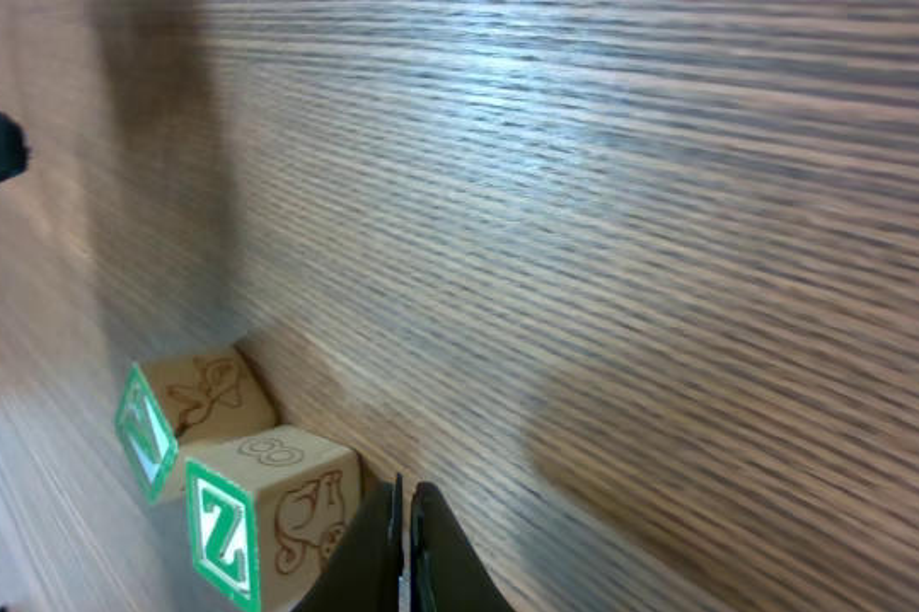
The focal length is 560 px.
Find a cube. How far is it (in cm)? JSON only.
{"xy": [193, 406], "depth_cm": 14.4}
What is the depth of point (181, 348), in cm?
18.7
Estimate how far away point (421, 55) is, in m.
0.109
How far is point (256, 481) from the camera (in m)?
0.118
